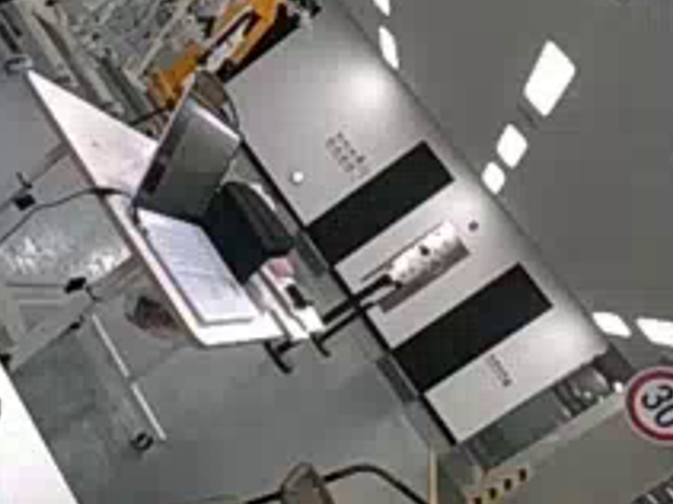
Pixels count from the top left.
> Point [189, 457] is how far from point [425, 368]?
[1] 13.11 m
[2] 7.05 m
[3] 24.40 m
2
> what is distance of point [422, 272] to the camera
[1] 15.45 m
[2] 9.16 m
2
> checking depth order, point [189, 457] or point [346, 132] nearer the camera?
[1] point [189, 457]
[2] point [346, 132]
1
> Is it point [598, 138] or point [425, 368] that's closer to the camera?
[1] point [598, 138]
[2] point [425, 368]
1
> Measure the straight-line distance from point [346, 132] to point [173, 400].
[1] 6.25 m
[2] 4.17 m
1
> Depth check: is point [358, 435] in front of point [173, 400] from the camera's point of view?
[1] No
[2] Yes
1
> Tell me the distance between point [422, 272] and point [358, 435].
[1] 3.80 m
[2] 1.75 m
1
